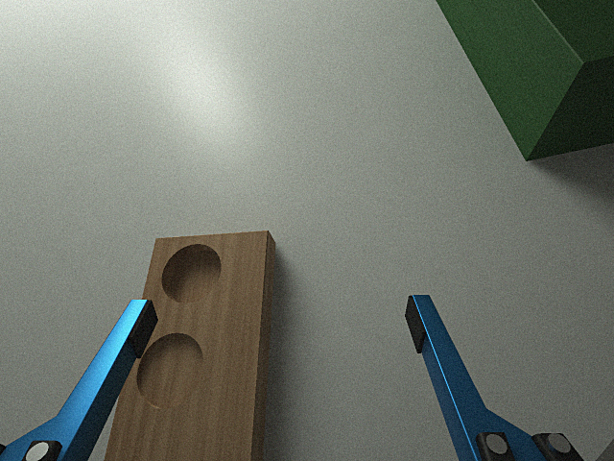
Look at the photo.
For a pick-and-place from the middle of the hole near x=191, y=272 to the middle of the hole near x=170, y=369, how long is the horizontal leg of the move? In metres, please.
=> 0.046 meters
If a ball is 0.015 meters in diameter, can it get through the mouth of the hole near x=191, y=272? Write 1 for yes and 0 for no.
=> 1
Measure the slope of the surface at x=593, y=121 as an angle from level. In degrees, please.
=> 90 degrees
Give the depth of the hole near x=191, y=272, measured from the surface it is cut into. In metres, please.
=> 0.008 meters
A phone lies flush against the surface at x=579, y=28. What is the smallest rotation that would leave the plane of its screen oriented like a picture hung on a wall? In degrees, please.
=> 90 degrees
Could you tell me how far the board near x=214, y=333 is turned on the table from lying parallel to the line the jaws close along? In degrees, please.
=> 88 degrees
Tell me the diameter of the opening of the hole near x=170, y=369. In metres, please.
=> 0.032 meters
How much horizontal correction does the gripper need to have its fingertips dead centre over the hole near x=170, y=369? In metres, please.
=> 0.060 meters
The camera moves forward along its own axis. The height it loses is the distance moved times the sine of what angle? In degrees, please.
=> 61 degrees
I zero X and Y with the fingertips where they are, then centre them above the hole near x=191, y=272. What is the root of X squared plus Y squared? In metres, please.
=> 0.062 meters
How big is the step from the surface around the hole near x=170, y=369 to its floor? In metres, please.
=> 0.003 meters
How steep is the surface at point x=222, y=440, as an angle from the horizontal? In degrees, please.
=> 0 degrees
